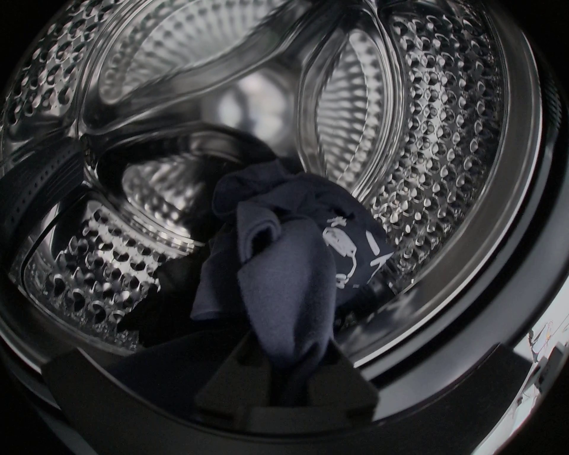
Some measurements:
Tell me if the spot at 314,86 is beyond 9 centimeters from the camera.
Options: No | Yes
Yes
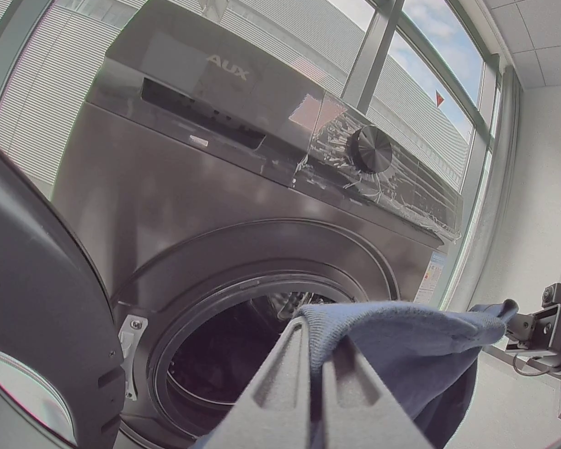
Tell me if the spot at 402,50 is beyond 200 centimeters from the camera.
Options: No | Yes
No
